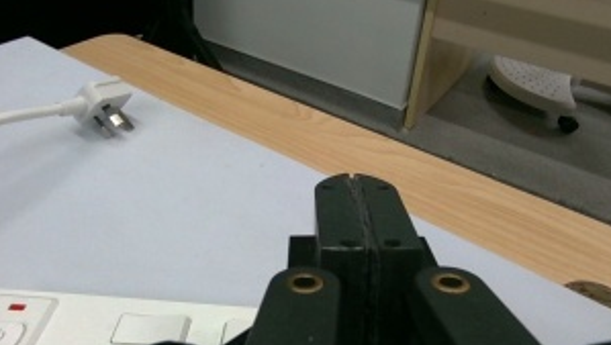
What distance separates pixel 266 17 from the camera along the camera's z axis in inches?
61.63

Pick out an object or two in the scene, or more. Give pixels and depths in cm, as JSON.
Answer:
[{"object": "plug", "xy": [105, 109], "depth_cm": 32.4}, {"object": "strip", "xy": [74, 341], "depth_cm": 17.6}]

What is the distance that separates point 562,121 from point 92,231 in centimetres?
165.9

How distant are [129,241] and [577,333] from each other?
239 millimetres

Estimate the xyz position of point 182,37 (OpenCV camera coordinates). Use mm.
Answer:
(-377, -416, 1385)

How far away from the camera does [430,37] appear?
1.295m

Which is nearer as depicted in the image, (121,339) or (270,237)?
(121,339)

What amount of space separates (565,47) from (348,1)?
2.034 feet

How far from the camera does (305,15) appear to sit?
4.839ft

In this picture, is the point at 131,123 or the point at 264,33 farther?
the point at 264,33

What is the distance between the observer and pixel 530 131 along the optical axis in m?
1.522

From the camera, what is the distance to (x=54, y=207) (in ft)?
0.892

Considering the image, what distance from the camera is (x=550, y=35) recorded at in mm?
1140

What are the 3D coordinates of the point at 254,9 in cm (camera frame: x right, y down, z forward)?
(-17.9, -57.5, 157.9)

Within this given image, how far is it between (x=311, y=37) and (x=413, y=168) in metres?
1.245

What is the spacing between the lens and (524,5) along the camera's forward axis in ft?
3.733

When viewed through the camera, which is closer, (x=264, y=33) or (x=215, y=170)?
(x=215, y=170)

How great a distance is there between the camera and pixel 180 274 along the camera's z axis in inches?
9.22
